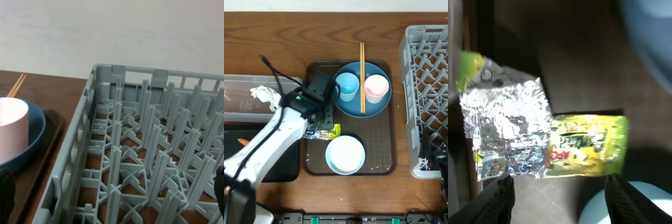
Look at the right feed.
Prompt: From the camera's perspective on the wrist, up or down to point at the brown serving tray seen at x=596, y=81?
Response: Up

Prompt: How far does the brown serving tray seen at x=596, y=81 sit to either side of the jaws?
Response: Right by 3.3 centimeters

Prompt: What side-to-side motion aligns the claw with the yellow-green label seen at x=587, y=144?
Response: Right by 2.6 centimeters

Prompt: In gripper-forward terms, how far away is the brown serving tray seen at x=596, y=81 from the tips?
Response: Around 9.4 centimeters

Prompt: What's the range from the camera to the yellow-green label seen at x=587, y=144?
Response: Around 17.3 centimeters

